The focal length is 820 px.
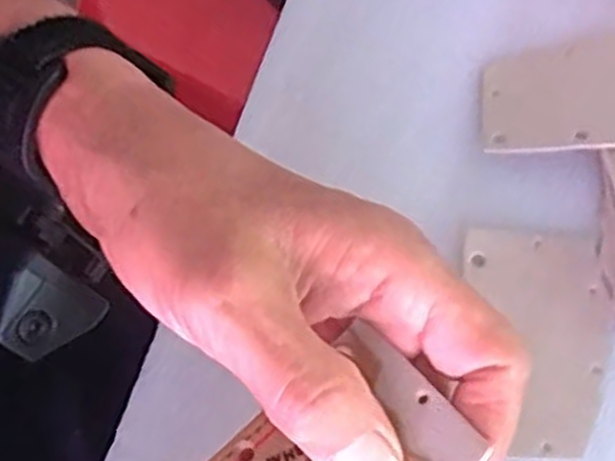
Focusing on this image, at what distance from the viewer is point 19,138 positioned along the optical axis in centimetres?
24.1

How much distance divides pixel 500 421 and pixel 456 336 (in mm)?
23

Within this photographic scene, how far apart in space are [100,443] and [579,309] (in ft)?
0.803

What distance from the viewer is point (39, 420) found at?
404 millimetres

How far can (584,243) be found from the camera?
310 mm

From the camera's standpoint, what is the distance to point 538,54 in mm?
336

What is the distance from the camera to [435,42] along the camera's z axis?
1.122 ft

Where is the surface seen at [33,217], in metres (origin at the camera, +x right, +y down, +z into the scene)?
(-0.083, -0.003, 0.255)

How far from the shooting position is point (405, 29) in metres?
0.346

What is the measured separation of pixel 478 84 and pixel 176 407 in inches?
6.78

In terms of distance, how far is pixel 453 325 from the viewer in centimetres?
20.1

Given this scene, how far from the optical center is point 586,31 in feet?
1.126

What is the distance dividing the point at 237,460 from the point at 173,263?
0.059m

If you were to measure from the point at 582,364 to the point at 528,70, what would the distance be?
0.119 meters

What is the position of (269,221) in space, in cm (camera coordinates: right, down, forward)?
(-0.9, -0.2, 20.1)

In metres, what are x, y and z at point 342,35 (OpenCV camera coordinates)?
(0.015, -0.079, 0.349)

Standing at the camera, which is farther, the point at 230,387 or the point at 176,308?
the point at 230,387

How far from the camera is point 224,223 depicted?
19.9cm

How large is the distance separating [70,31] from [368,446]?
0.488 ft
